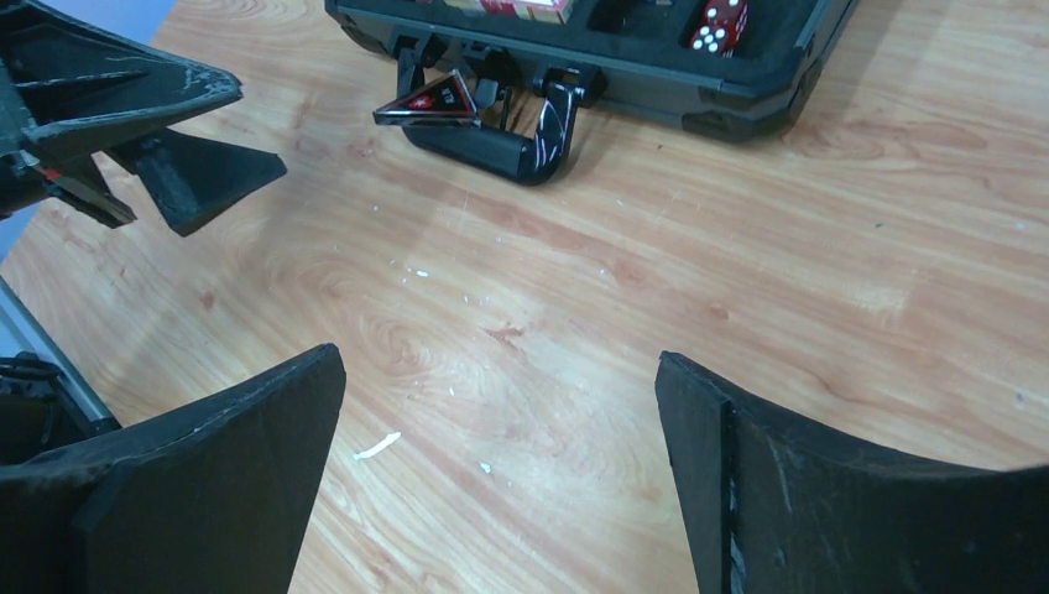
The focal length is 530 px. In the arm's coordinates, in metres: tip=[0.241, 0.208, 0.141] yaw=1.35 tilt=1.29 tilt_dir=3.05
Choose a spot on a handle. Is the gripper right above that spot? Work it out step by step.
Handle: at (522, 160)
Where the gripper would land: (612, 421)
Error right in the picture ~ -0.035 m
Error up in the picture ~ 0.143 m
Picture right, in the arm's axes = (cos(yaw), sin(yaw)) = (cos(1.35), sin(1.35)) = (0.219, 0.976)
Picture up, in the arm's axes = (-sin(yaw), cos(yaw)) = (-0.976, 0.219)
Move = error right * picture right + error up * picture up = -0.035 * (0.219, 0.976) + 0.143 * (-0.976, 0.219) = (-0.147, -0.003) m
Target = tip + move = (0.241, 0.208) + (-0.147, -0.003) = (0.094, 0.205) m
Distance to move = sqrt((-0.147)**2 + (-0.003)**2) = 0.147 m
Lined up (within 0.02 m)? 0.147 >= 0.02, so no
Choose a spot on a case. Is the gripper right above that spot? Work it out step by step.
Case: at (614, 61)
Where the gripper would land: (612, 421)
Error right in the picture ~ 0.027 m
Error up in the picture ~ 0.164 m
Picture right, in the arm's axes = (cos(yaw), sin(yaw)) = (cos(1.35), sin(1.35)) = (0.219, 0.976)
Picture up, in the arm's axes = (-sin(yaw), cos(yaw)) = (-0.976, 0.219)
Move = error right * picture right + error up * picture up = 0.027 * (0.219, 0.976) + 0.164 * (-0.976, 0.219) = (-0.154, 0.062) m
Target = tip + move = (0.241, 0.208) + (-0.154, 0.062) = (0.087, 0.270) m
Distance to move = sqrt((-0.154)**2 + 0.062**2) = 0.166 m
Lined up (within 0.02 m)? 0.166 >= 0.02, so no
